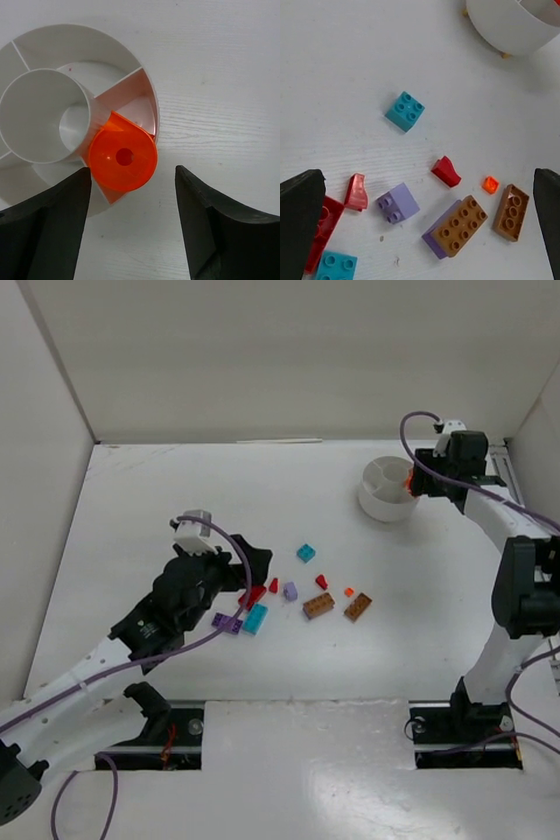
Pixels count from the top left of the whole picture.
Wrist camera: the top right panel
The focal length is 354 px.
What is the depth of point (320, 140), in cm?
35.3
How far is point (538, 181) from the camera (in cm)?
14.4
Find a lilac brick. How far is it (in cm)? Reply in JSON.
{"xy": [397, 205], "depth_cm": 33.5}
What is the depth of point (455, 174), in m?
0.401
